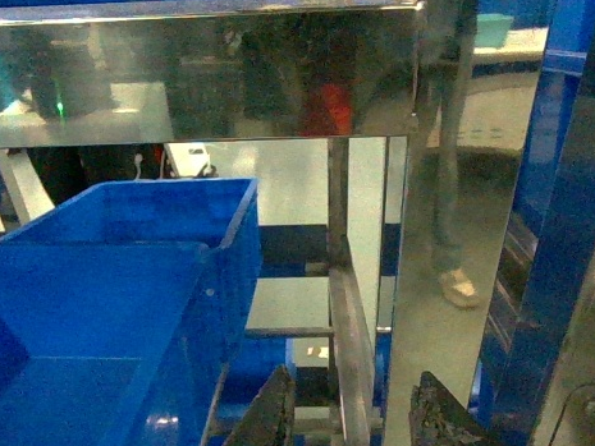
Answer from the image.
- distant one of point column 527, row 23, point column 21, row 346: point column 21, row 346
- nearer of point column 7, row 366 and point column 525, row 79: point column 525, row 79
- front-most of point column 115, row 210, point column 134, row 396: point column 134, row 396
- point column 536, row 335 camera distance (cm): 27
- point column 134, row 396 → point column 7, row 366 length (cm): 38
